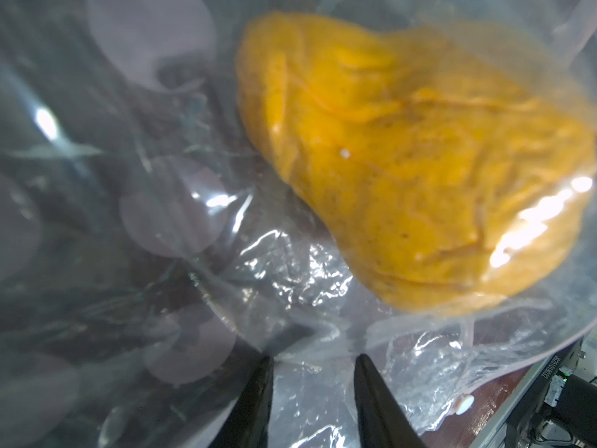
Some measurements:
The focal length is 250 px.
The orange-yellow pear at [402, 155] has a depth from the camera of 5 centimetres.
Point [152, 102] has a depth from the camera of 7 centimetres.
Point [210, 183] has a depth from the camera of 8 centimetres.
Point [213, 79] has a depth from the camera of 7 centimetres.
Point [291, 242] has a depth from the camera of 9 centimetres.
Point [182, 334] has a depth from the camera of 8 centimetres.
